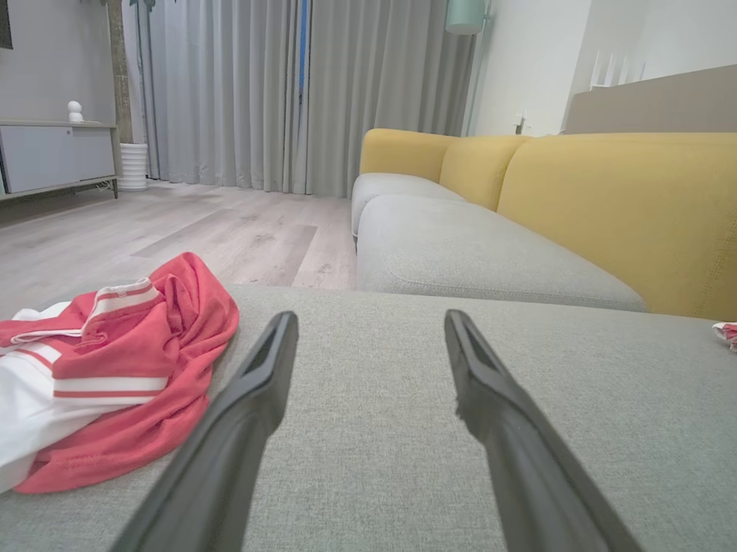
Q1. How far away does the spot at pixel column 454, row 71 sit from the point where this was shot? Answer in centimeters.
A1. 353.4 centimeters

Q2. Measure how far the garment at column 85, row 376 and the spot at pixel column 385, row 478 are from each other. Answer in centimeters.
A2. 18.8 centimeters

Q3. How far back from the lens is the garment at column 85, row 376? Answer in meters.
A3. 0.213 meters

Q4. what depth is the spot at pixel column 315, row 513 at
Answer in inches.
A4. 7.8 inches

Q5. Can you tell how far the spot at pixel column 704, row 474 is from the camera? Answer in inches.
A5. 9.6 inches

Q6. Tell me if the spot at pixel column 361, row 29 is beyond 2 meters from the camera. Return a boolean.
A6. true

